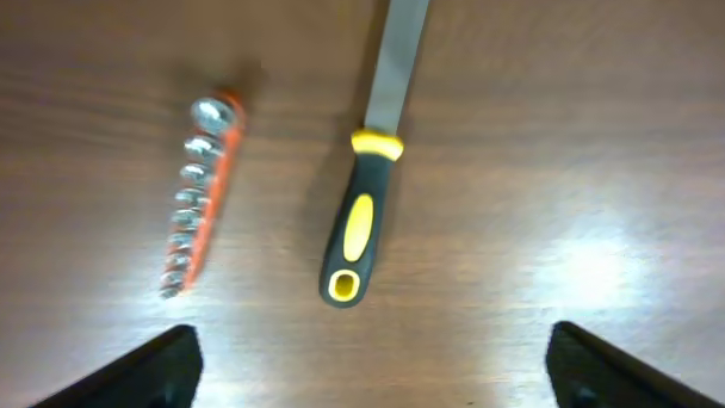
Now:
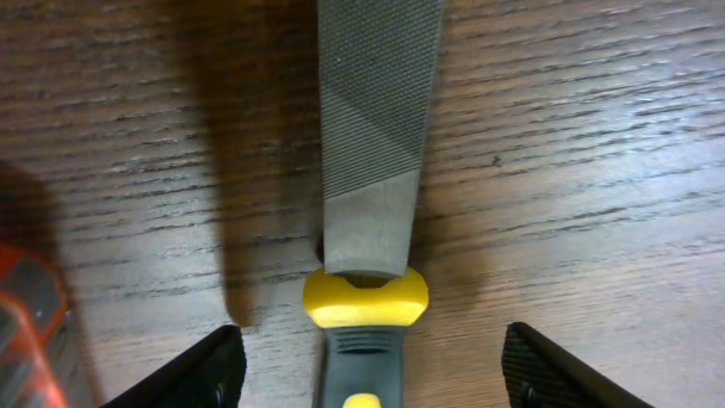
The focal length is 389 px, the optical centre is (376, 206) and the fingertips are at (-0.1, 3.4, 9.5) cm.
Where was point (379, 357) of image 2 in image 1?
[378, 173]
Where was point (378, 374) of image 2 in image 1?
[376, 183]
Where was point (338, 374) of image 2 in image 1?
[361, 179]
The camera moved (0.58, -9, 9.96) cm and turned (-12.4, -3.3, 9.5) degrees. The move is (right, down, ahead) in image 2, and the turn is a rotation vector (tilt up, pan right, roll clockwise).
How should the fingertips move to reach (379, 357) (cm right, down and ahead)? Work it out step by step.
Same point in image 1: (378, 173)
Lens distortion: small
With the camera's turn undone = (378, 173) rotated by (12.4, 3.3, -9.5) degrees = (388, 84)
Shift in y = 84 − 357 = -273 px
Pixels from centre = 84 − 206 = -122 px
Depth = (focal length × move down − pixels from centre × move ahead) ÷ shift = (389 × (-9) − (-122) × 9.96) ÷ (-273) = (-3501 − (-1215.12)) ÷ (-273) = -2285.88 ÷ (-273) = 8.4 cm
Right of the camera = (x − centre x) × depth ÷ focal length = (379 − 376) × 8.4 ÷ 389 = 0.1 cm
Down from the camera = (y − centre y) × depth ÷ focal length = (357 − 206) × 8.4 ÷ 389 = 3.3 cm
From the fingertips = (right, down, depth) − fingertips = (0.1, 3.3, 8.4) − (-0.1, 3.4, 9.5) = (0.2, -0.1, -1.1) cm
Between the fingers? yes
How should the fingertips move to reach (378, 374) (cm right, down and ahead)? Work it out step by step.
Same point in image 1: (376, 183)
Lens distortion: small
With the camera's turn undone = (376, 183) rotated by (12.4, 3.3, -9.5) degrees = (388, 95)
Shift in y = 95 − 374 = -279 px
Pixels from centre = 95 − 206 = -111 px
Depth = (focal length × move down − pixels from centre × move ahead) ÷ shift = (389 × (-9) − (-111) × 9.96) ÷ (-279) = (-3501 − (-1105.56)) ÷ (-279) = -2395.44 ÷ (-279) = 8.6 cm
Right of the camera = (x − centre x) × depth ÷ focal length = (378 − 376) × 8.6 ÷ 389 = 0.0 cm
Down from the camera = (y − centre y) × depth ÷ focal length = (374 − 206) × 8.6 ÷ 389 = 3.7 cm
From the fingertips = (right, down, depth) − fingertips = (0.0, 3.7, 8.6) − (-0.1, 3.4, 9.5) = (0.1, 0.3, -0.9) cm
Between the fingers? yes
